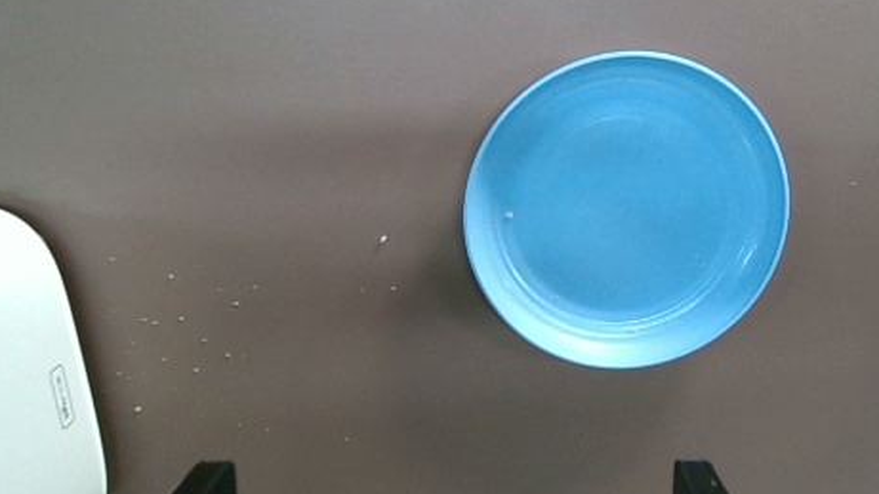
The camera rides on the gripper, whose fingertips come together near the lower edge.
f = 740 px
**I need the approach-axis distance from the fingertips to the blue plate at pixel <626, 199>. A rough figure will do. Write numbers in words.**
Thirty centimetres

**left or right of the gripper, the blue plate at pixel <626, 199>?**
Right

